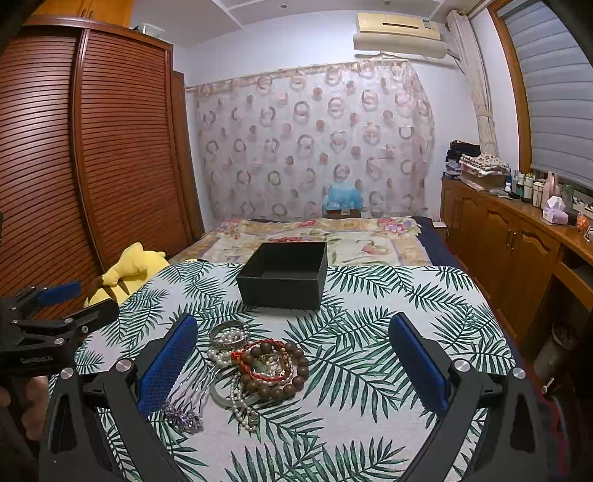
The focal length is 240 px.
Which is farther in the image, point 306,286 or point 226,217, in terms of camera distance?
point 226,217

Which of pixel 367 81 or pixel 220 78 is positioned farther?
pixel 220 78

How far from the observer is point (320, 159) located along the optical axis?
209.4 cm

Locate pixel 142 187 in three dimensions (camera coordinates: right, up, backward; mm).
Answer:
(-818, 296, -1034)

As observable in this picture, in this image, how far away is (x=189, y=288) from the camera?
43.5 centimetres

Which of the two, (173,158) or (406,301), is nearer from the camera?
(406,301)

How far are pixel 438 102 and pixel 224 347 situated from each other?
245.4cm

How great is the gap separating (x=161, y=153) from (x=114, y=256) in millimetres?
680

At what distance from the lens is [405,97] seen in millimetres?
1692

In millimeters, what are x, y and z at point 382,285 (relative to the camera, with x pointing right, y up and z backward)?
(150, -75, -383)

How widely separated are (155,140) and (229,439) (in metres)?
1.43

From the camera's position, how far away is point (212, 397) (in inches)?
8.36

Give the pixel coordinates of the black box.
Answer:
(284, 275)

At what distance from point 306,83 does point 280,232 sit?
1.46 meters

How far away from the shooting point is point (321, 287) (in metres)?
0.36

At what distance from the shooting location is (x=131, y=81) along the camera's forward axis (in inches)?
31.51

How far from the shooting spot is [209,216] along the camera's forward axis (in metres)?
2.51

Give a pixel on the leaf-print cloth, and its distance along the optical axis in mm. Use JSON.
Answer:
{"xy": [371, 298], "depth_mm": 354}

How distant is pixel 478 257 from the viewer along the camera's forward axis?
1301mm
